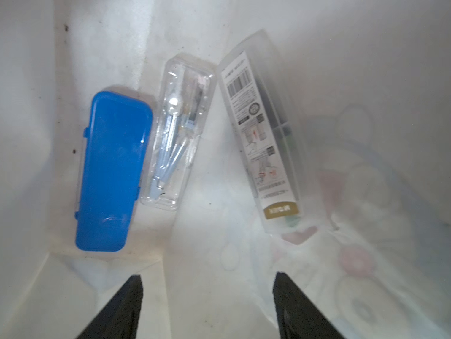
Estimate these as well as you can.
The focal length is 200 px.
I need to center on the blue case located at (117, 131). Shift left or right?
Confirmed: left.
Would a 7.4 centimetres advance of the TCP along its approach vector fall short of the blue case? Reply YES or NO.
YES
lateral delta fingertips to the barcode label located at (242, 81)
Approximately 2.9 centimetres to the right.
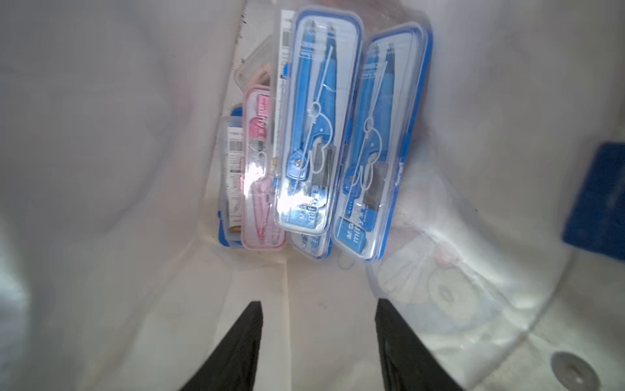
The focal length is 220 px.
I need to center on the pink case located at (263, 235). Shift left or right?
Confirmed: left.
Would a 5 centimetres advance of the TCP along its approach vector fall short of the blue-backed compass set case located at (354, 84)? Reply YES or NO.
YES
lateral delta fingertips to the blue-backed compass set case located at (354, 84)
Approximately 2.7 centimetres to the right.
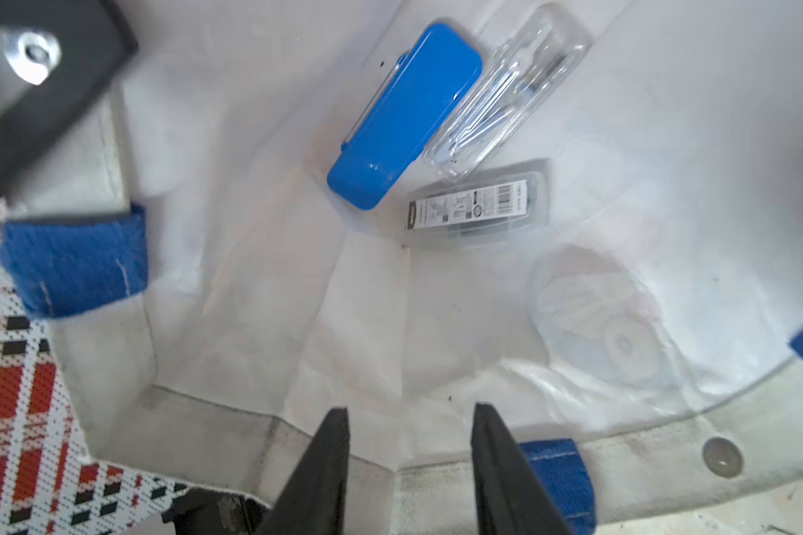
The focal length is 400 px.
I need to center on the barcode label located at (493, 201). Shift left or right?
Confirmed: right.
Would a 8 centimetres advance of the TCP along its approach vector fall short of the barcode label located at (493, 201)? Reply YES or NO.
YES
lateral delta fingertips to the blue case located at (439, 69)
Approximately 2.6 centimetres to the right.
